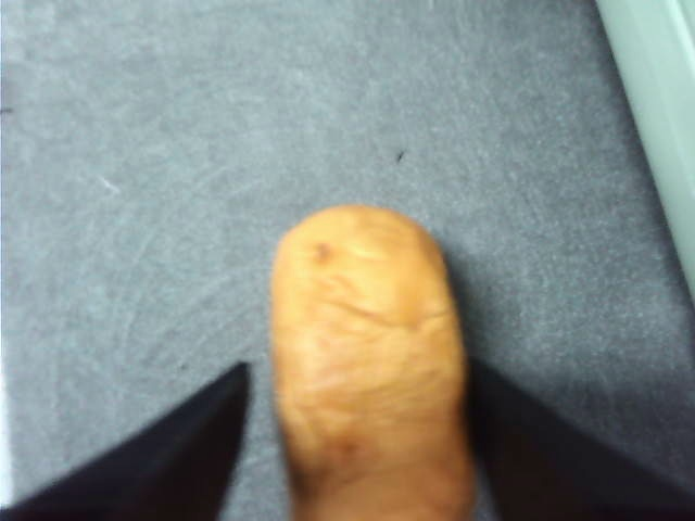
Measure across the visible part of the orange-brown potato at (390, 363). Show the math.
True span ~ 4.3 cm
Edge pixels: (275, 371), (464, 359)
Span in pixels = sqrt((464 - 275)**2 + (371 - 359)**2) = 189 px
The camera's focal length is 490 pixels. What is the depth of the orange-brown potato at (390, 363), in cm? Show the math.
Distance from the camera = focal length * true span / span in pixels = 490 * 4.3 / 189 = 11.1 cm
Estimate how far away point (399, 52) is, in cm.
17.4
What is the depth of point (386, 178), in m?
0.166
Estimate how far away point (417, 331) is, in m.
0.107
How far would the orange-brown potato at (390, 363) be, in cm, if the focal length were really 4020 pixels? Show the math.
Distance from the camera = focal length * true span / span in pixels = 4020 * 4.3 / 189 = 91.5 cm
